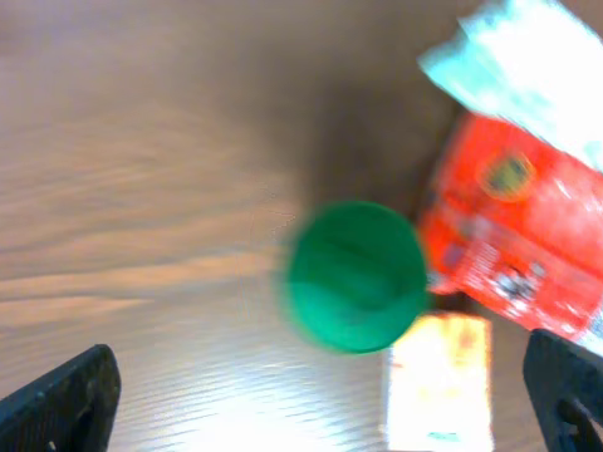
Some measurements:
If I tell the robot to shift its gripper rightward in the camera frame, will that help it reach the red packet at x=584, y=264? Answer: Yes.
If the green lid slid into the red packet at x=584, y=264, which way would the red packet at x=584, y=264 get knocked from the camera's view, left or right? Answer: Right.
